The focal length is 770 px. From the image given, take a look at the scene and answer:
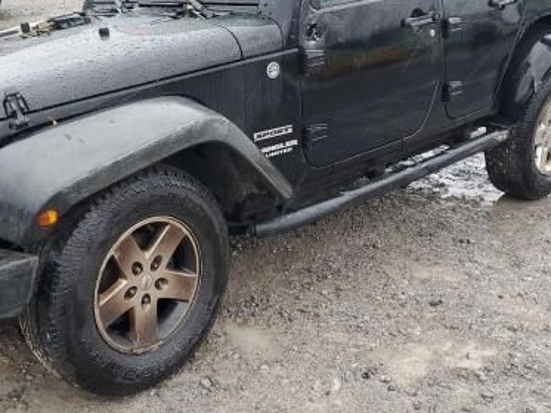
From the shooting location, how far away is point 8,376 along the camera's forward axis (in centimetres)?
300

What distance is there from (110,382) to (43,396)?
1.03 feet

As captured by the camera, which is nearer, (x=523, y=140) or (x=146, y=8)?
(x=146, y=8)

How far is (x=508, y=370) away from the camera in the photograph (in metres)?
3.19

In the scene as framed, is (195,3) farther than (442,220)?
No

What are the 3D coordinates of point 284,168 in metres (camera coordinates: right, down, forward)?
(0.04, -0.17, 3.42)

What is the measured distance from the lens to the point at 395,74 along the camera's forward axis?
3756 mm

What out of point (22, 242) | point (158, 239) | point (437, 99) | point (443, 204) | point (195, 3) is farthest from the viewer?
point (443, 204)

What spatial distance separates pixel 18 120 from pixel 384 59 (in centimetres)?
182

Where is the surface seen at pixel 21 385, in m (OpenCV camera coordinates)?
(-0.98, 0.69, 2.96)

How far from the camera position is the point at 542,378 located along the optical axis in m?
3.14

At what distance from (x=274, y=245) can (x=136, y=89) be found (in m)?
1.61

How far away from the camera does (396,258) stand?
164 inches

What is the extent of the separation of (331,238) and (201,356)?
1386mm

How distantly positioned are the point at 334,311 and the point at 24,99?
1738 millimetres

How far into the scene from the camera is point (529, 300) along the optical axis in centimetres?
377

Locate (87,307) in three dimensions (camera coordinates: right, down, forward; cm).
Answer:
(-65, 35, 264)

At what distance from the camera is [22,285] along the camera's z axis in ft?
7.98

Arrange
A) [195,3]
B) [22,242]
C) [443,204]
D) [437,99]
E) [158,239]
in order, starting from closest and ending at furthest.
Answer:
[22,242]
[158,239]
[195,3]
[437,99]
[443,204]

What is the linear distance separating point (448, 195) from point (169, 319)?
2.63 meters

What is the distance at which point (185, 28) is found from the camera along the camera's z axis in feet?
10.4

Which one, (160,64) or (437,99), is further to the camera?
(437,99)

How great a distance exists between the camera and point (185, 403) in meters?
2.91
